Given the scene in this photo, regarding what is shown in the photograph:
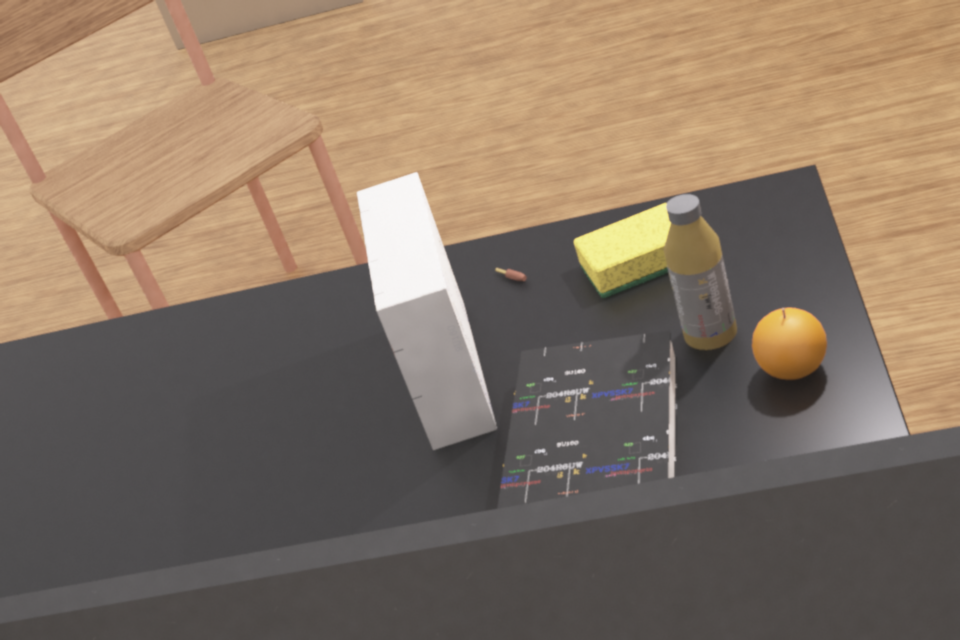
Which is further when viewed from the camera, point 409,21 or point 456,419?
point 409,21

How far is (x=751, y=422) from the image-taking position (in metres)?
1.144

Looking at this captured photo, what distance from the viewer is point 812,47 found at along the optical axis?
2.964 meters

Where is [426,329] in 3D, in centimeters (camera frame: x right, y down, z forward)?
(-4.7, 0.8, 115.4)

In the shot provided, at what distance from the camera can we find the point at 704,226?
1177 millimetres

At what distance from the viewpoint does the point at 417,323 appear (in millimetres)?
1149

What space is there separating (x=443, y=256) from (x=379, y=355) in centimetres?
15.0

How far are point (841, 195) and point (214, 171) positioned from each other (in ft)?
3.830

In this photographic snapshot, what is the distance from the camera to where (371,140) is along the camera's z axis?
3206 mm

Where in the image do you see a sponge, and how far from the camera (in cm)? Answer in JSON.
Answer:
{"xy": [625, 252], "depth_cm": 133.8}

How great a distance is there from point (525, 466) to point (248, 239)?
1962 mm

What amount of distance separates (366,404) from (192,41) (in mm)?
1404

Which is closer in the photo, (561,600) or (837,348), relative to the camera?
(561,600)

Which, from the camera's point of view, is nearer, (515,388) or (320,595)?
(320,595)

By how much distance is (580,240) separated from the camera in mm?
1378

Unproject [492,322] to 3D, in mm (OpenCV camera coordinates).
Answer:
(13, 3, 1369)

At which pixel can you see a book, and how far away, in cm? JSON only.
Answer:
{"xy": [591, 418], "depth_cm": 115.5}

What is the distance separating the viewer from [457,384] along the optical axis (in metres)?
1.193

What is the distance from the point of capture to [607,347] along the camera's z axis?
4.028 feet
